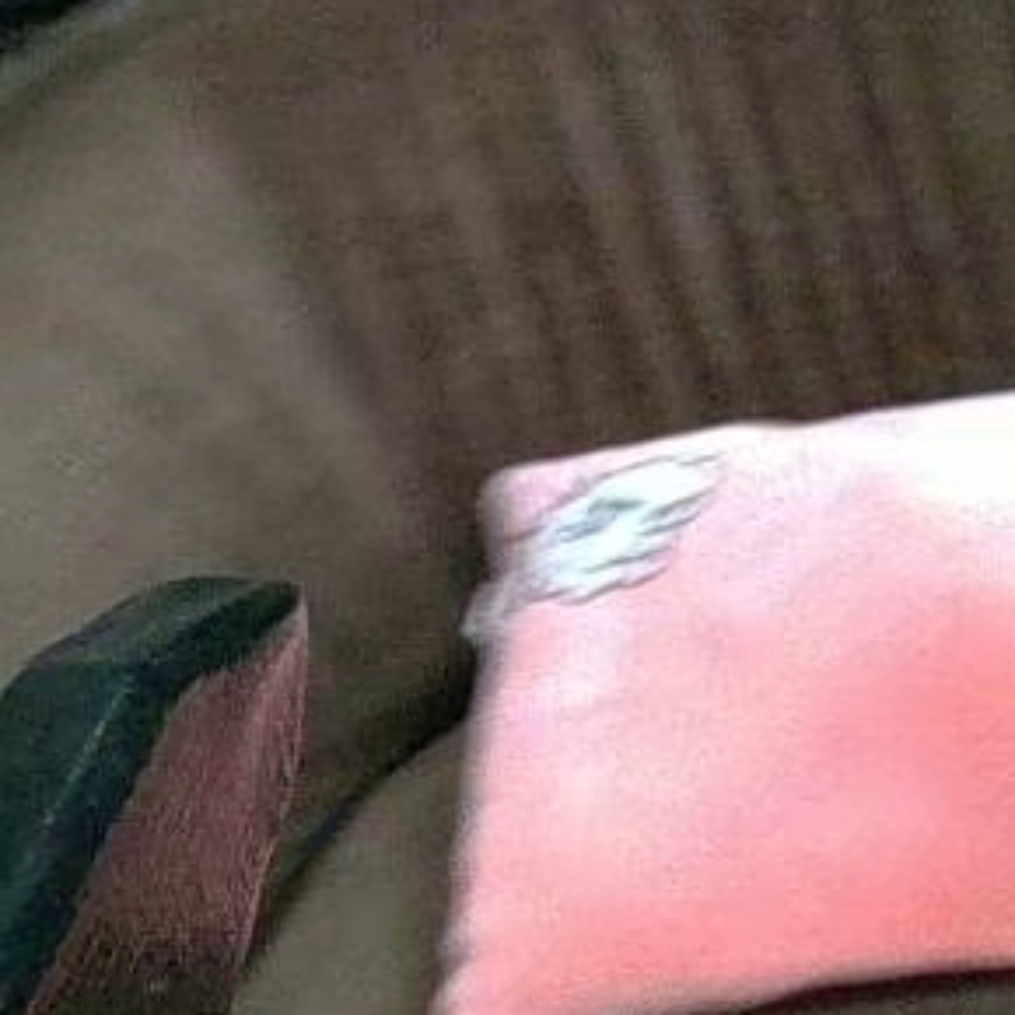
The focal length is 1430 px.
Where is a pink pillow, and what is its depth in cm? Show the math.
Position in the image: (820, 705)
Opposite edges: (906, 411), (1010, 964)
Size in pixels = √((1010 - 906)² + (964 - 411)²) = 563 px
Actual size ≈ 19.8 cm
Distance from the camera = focal length × actual size / size in pixels = 1430 × 19.8 / 563 = 50.3 cm
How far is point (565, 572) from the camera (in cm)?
54.1
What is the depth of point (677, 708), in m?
0.485
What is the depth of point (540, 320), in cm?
62.3
